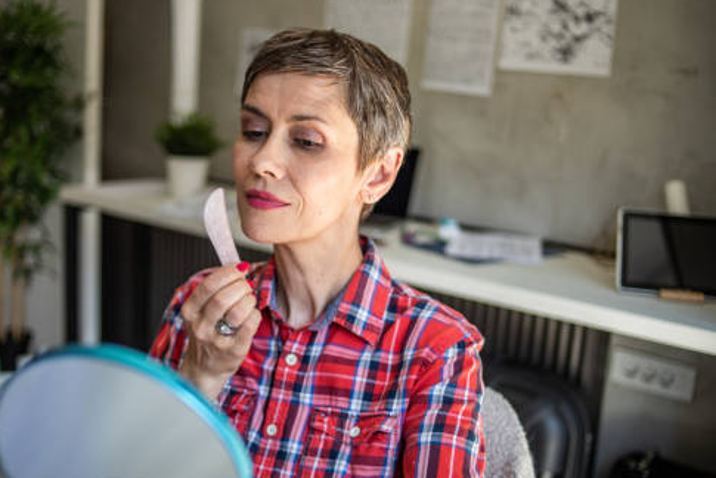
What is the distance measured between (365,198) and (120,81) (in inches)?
102

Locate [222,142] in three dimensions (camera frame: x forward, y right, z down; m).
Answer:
(2.87, -0.57, -0.40)

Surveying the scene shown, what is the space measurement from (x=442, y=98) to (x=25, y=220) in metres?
1.71

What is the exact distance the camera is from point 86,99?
2.83m

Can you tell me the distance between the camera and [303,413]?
1000 mm

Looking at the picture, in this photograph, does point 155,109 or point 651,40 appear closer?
point 651,40

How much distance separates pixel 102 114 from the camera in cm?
341

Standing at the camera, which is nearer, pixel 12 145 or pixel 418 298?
pixel 418 298

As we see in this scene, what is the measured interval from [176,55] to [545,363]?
71.1 inches

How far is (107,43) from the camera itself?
338 cm

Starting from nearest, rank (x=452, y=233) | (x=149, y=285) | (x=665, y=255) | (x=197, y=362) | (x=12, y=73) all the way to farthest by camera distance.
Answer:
(x=197, y=362) → (x=665, y=255) → (x=452, y=233) → (x=12, y=73) → (x=149, y=285)

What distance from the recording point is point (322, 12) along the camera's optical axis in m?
2.62

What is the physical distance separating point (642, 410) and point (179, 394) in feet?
6.28

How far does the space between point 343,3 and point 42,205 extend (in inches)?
56.8

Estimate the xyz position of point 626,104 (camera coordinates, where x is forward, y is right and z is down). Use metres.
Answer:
(2.06, 0.78, -0.39)

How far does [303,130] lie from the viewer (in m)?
1.00

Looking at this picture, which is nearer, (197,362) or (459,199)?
(197,362)

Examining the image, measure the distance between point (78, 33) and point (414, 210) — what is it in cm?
160

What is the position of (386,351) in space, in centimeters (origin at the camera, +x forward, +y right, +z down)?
(102, 4, 17)

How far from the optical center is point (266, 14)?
2.76 meters

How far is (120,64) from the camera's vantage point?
333cm

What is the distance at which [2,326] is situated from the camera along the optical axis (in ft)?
9.16

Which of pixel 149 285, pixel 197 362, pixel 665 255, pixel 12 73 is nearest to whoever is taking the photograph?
pixel 197 362
